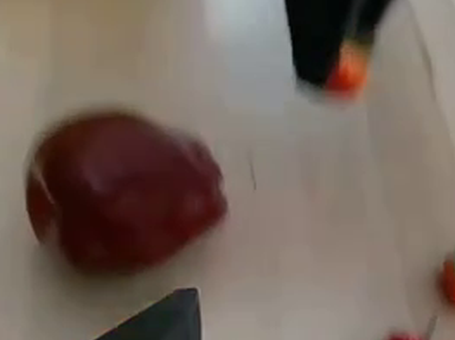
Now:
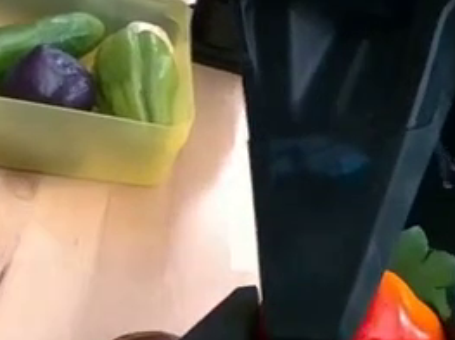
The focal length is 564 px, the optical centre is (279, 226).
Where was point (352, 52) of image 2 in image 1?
moved
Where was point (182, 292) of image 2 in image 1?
[156, 81]
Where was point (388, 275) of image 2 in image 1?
moved
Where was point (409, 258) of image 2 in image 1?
moved
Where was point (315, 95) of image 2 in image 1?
moved
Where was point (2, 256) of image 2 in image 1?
out of view
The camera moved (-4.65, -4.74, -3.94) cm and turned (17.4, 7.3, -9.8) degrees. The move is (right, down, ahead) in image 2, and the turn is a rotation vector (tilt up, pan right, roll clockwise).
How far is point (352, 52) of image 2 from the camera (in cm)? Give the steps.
Match in image 1: it moved, so can't triangulate
Estimated depth: about 10.4 cm
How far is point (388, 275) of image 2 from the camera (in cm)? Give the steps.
Match in image 1: it moved, so can't triangulate
Estimated depth: about 8.9 cm
